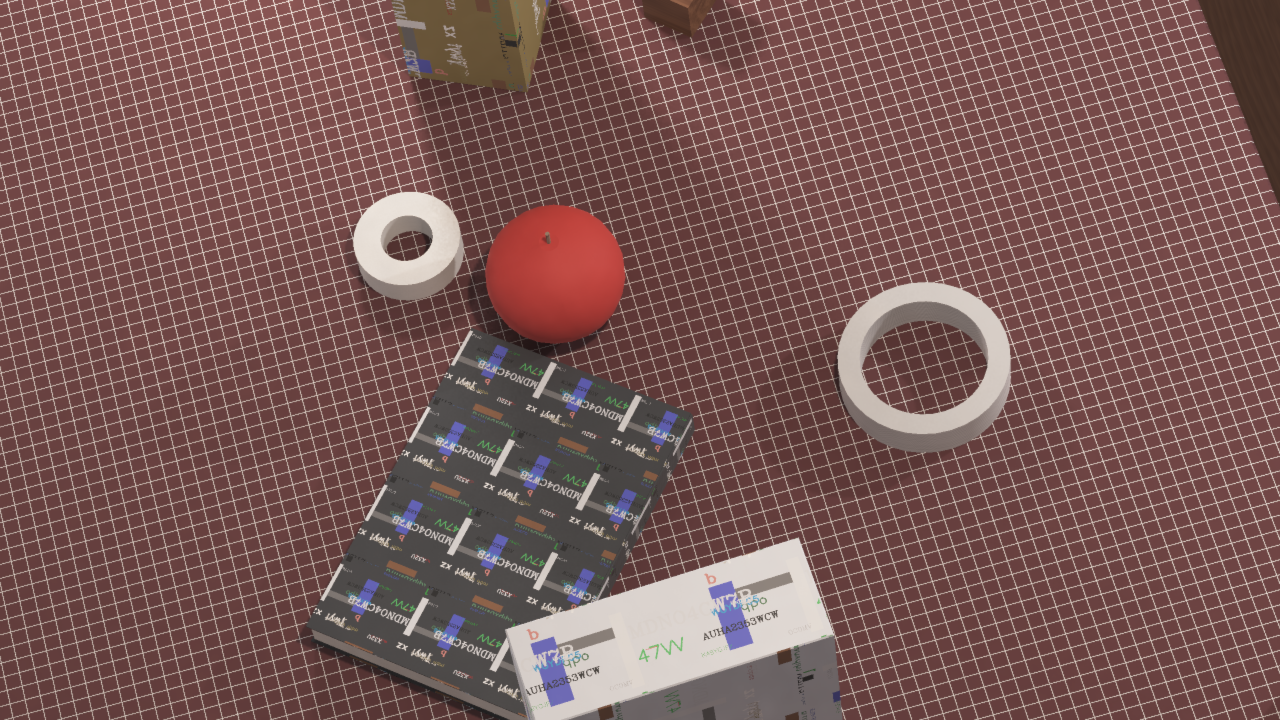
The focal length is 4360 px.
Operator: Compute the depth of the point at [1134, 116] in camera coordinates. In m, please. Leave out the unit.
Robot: 2.67
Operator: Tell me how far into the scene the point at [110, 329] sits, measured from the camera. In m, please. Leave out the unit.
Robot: 2.66
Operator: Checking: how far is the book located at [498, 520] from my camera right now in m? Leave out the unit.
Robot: 2.55
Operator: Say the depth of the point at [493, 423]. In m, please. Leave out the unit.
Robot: 2.58
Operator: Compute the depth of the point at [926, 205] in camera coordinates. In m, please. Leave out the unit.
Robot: 2.65
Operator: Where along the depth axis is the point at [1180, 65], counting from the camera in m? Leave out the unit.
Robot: 2.68
